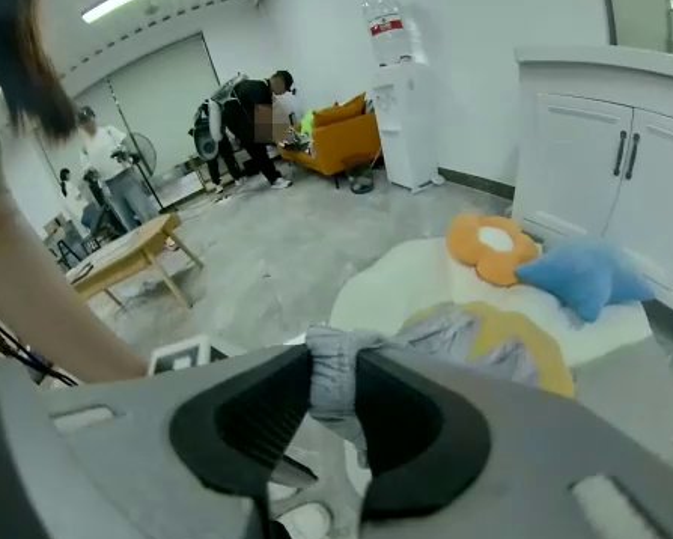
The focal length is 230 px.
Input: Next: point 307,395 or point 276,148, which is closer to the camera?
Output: point 307,395
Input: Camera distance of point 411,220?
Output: 1.28 meters
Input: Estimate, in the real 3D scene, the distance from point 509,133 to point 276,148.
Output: 2.98 meters
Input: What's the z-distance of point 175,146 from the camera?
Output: 2.86 meters
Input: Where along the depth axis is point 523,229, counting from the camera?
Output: 0.73 meters
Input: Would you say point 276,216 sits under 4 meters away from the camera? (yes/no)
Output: yes
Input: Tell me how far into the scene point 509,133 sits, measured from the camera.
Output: 0.92 meters
